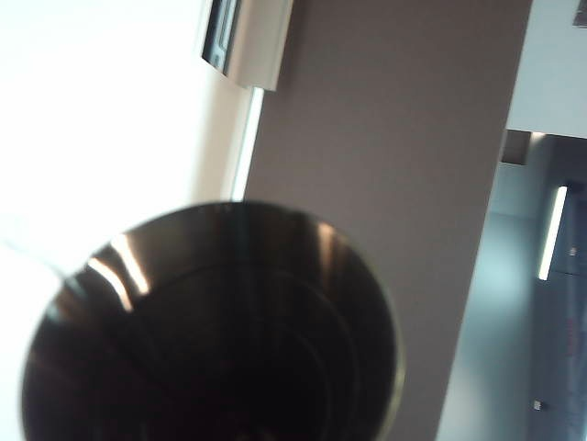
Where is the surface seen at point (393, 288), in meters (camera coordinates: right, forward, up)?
(0.116, 0.508, -0.085)

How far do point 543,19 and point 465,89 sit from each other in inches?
37.10

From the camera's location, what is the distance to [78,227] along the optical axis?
36.4 centimetres

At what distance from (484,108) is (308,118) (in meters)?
0.213

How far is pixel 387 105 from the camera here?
51.6 centimetres

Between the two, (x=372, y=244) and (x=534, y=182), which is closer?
(x=372, y=244)

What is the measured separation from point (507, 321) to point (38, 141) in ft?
8.228

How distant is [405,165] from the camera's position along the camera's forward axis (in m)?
0.508

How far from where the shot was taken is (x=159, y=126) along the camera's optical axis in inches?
17.12

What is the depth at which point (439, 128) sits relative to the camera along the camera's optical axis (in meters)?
0.496

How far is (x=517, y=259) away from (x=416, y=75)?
215.1 centimetres

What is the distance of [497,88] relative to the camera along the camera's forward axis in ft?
1.590

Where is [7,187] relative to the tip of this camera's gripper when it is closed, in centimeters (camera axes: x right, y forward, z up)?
(-19.8, 20.2, 5.9)

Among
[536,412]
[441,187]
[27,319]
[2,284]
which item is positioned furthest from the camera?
[536,412]

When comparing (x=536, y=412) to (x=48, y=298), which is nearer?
(x=48, y=298)

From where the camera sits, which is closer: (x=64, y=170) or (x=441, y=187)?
(x=64, y=170)

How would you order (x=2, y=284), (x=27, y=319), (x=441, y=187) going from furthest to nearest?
1. (x=441, y=187)
2. (x=27, y=319)
3. (x=2, y=284)

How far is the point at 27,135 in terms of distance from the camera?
0.996 feet

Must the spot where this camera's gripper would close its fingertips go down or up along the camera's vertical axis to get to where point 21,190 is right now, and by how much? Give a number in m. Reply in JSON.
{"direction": "up", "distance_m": 0.058}

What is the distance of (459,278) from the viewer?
48.6 cm

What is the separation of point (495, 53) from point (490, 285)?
2135mm

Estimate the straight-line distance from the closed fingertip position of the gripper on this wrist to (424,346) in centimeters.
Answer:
44.2

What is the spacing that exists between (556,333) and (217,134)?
241.6 centimetres

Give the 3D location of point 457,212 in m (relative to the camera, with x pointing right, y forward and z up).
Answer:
(0.185, 0.489, 0.008)

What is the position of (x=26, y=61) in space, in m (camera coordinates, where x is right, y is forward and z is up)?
(-0.190, 0.291, 0.110)

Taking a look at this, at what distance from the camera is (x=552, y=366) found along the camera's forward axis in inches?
89.77

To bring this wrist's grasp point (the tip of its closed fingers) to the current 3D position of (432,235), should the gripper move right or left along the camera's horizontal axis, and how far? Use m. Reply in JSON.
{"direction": "right", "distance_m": 0.168}
